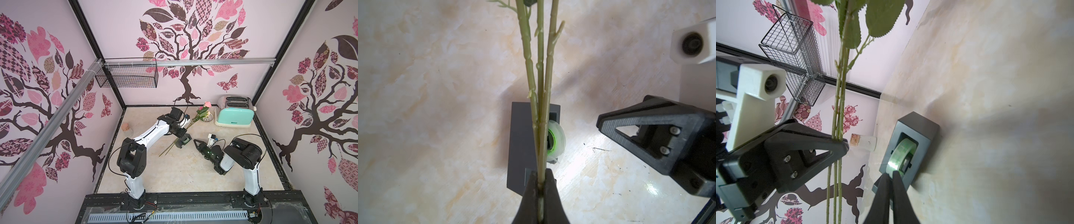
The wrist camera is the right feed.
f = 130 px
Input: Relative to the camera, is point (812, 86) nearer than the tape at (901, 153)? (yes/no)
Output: no
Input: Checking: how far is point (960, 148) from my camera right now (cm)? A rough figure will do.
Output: Its depth is about 14 cm.
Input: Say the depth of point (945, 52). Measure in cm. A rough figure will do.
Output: 22 cm.
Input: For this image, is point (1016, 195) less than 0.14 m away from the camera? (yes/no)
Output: yes
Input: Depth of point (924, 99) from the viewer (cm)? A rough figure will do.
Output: 25 cm or so.
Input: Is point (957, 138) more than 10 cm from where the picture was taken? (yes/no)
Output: yes
